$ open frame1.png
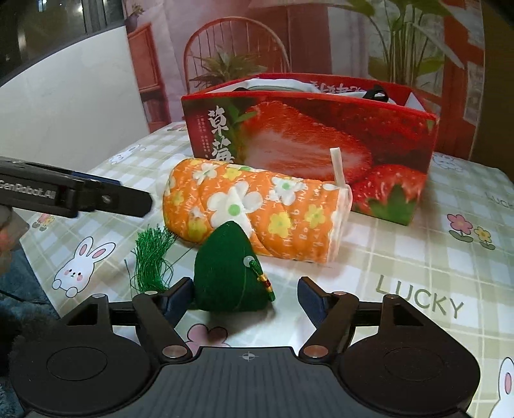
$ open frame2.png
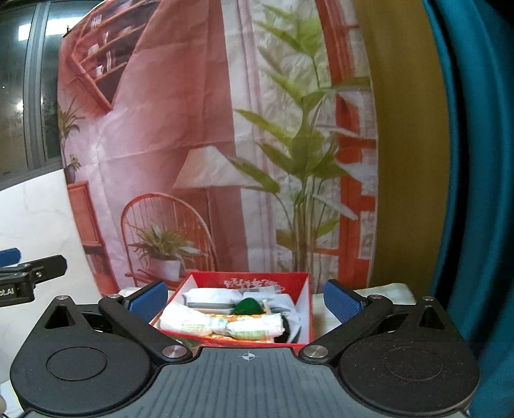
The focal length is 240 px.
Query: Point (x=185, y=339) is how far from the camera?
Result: about 40.6 centimeters
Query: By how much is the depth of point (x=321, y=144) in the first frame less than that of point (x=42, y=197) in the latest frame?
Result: 68.5 centimeters
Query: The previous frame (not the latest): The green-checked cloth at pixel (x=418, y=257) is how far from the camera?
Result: about 19.9 centimeters
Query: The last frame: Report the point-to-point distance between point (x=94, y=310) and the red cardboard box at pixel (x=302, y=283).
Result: about 54.9 centimeters
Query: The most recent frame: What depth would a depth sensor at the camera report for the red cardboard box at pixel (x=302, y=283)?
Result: about 57.3 centimeters
